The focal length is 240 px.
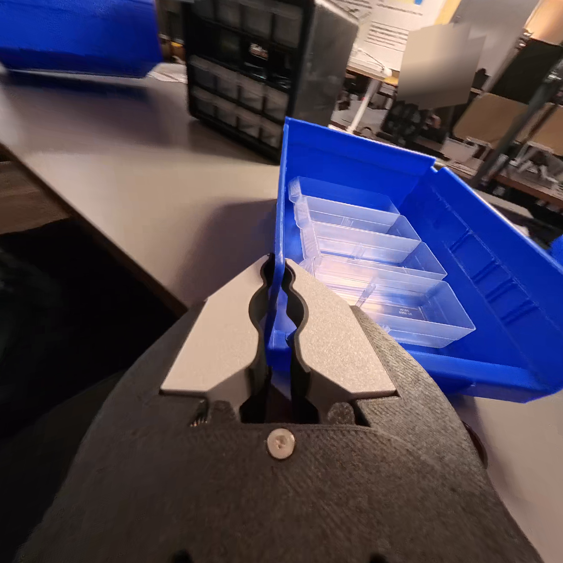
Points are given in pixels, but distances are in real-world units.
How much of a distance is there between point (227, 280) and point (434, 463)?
8.03 inches

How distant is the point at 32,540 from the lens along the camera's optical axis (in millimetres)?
41

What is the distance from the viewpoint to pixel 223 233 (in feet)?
0.91

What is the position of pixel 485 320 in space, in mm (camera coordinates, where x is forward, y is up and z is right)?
(204, -34, 176)

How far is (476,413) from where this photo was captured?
0.19 m

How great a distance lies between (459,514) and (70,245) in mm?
472

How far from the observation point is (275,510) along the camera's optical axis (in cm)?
4.2

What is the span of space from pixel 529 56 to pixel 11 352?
207.1 centimetres

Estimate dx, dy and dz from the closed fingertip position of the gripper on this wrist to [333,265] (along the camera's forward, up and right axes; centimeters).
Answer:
(7.3, 0.1, 5.1)

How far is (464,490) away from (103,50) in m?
0.71

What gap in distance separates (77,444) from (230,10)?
589 millimetres

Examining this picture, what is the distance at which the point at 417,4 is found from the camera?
51.1 cm

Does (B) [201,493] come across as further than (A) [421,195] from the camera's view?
No

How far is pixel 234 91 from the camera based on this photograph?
0.44 metres

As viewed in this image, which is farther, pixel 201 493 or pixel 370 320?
pixel 370 320

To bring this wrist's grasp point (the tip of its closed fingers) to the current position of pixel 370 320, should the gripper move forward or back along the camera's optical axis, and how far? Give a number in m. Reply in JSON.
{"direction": "back", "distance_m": 0.063}

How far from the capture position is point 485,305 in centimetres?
20.8

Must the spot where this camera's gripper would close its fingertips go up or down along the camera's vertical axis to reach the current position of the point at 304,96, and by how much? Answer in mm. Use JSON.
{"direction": "up", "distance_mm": 287}

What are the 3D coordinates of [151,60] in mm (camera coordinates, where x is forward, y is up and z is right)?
(481, 450, -264)

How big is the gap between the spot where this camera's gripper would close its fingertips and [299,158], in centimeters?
23.1

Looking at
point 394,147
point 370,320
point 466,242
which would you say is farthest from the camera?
point 394,147

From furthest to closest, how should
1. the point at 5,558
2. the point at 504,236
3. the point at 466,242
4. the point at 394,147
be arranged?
the point at 394,147 > the point at 466,242 > the point at 504,236 > the point at 5,558

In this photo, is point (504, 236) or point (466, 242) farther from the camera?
point (466, 242)

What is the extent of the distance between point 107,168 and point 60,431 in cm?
30.8

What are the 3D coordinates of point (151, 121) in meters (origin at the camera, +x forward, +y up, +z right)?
(0.464, 0.315, -0.255)

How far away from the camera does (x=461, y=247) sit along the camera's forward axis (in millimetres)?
244

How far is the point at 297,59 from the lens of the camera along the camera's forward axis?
343 mm
